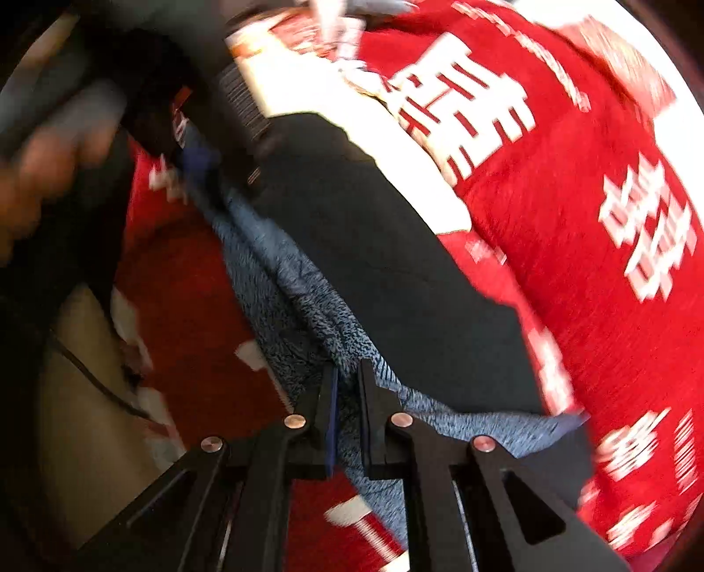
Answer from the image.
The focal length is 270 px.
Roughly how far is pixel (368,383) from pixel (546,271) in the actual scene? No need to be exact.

0.44 m

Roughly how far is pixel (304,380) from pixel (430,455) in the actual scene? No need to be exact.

0.07 m

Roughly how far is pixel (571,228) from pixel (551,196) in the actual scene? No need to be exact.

0.06 m

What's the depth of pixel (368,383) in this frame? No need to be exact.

0.10 m

